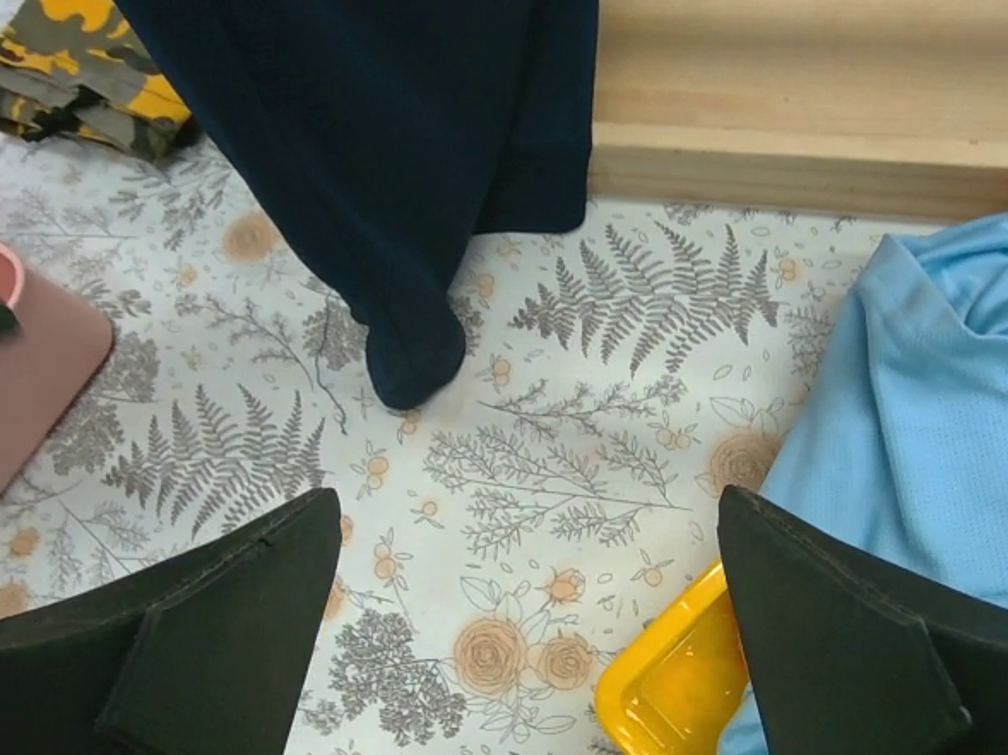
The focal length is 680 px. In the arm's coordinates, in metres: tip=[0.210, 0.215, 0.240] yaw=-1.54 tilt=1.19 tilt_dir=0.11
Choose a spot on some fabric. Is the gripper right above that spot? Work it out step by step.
Fabric: pixel (931, 452)
Where the gripper would land: (620, 579)
Error right in the picture ~ 0.131 m
Error up in the picture ~ 0.039 m
Picture right, in the arm's axes = (cos(yaw), sin(yaw)) = (cos(-1.54), sin(-1.54)) = (0.031, -1.000)
Picture up, in the arm's axes = (-sin(yaw), cos(yaw)) = (1.000, 0.031)
Move = error right * picture right + error up * picture up = 0.131 * (0.031, -1.000) + 0.039 * (1.000, 0.031) = (0.043, -0.130) m
New position = tip + move = (0.210, 0.215) + (0.043, -0.130) = (0.253, 0.085) m
Length of the move = sqrt(0.043**2 + (-0.130)**2) = 0.137 m
Lined up (within 0.02 m)? 0.137 >= 0.02, so no
